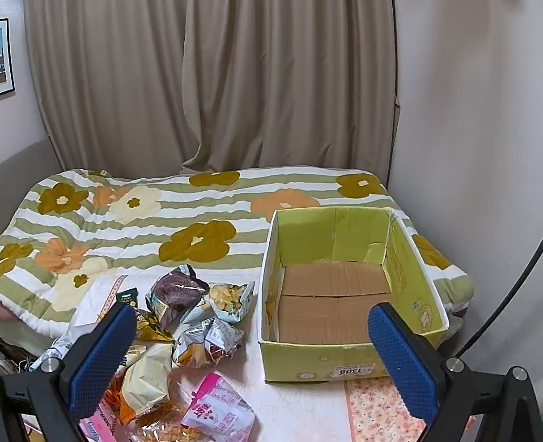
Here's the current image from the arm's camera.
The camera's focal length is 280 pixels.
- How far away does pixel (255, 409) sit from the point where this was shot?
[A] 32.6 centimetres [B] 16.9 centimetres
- A
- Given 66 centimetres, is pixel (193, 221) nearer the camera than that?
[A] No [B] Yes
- A
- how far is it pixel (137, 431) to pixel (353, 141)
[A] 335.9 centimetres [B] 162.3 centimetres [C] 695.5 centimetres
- B
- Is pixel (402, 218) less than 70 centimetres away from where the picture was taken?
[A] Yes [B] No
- B
